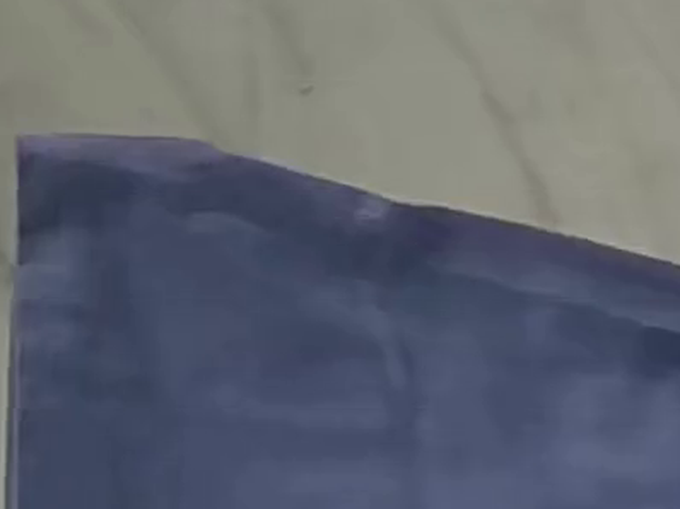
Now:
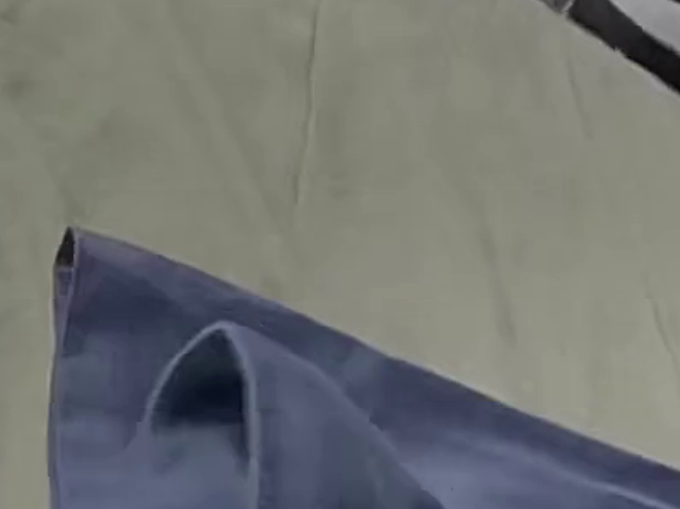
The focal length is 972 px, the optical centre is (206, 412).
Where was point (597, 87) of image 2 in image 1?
out of view
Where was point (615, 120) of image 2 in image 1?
out of view
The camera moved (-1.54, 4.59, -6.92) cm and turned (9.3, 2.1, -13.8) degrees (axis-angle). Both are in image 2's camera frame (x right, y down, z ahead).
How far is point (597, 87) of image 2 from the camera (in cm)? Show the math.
In image 1: out of view, so can't triangulate
Depth ≈ 76.0 cm
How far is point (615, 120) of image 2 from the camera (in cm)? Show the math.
In image 1: out of view, so can't triangulate
Depth ≈ 71.0 cm
